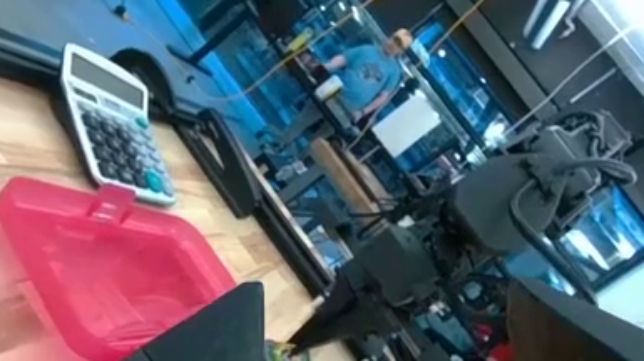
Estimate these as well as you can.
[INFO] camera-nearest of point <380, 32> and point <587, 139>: point <587, 139>
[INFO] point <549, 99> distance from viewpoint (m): 3.72
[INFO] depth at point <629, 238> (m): 3.78
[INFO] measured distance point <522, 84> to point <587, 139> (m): 3.58
